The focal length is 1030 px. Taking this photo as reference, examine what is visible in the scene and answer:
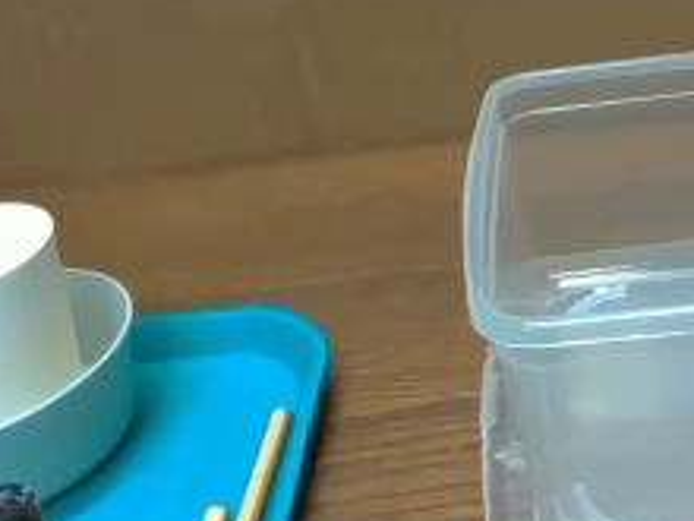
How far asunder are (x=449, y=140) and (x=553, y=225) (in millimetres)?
201

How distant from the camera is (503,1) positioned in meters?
0.584

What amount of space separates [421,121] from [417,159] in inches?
1.11

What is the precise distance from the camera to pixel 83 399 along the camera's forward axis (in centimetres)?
39.6

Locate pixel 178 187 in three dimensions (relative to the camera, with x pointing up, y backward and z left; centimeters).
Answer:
(4.6, -65.2, 10.0)

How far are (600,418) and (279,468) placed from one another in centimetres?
14.9

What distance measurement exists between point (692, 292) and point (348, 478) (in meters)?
0.164

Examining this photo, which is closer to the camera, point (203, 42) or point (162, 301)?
point (162, 301)

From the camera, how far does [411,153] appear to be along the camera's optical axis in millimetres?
632

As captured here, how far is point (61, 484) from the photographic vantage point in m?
0.404

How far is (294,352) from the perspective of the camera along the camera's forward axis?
0.452 meters

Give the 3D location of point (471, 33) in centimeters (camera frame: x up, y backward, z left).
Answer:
(13.5, -59.7, -7.4)

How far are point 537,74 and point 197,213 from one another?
270mm

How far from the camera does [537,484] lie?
32.1 centimetres

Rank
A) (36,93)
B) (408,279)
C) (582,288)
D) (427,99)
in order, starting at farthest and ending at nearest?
1. (36,93)
2. (427,99)
3. (408,279)
4. (582,288)

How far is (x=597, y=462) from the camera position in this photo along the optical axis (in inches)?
11.89

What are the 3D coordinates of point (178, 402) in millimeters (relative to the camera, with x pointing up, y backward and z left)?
(-58, -451, 67)

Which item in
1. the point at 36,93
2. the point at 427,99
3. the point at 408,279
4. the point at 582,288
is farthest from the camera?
the point at 36,93

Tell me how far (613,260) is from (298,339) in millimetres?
143

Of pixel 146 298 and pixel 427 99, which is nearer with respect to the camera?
pixel 146 298

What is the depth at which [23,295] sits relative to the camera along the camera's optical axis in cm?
38.6

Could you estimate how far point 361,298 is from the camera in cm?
49.6

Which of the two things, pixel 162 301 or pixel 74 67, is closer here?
pixel 162 301
